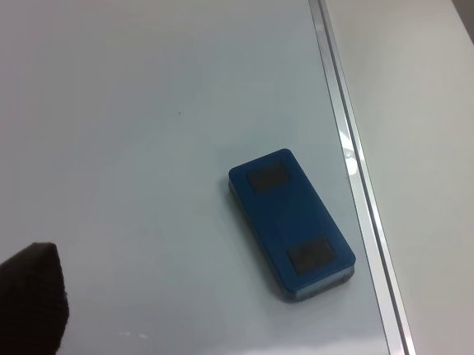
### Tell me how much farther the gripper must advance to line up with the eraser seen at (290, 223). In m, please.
Approx. 0.218 meters.

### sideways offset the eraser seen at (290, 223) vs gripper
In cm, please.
2.2 centimeters to the right.

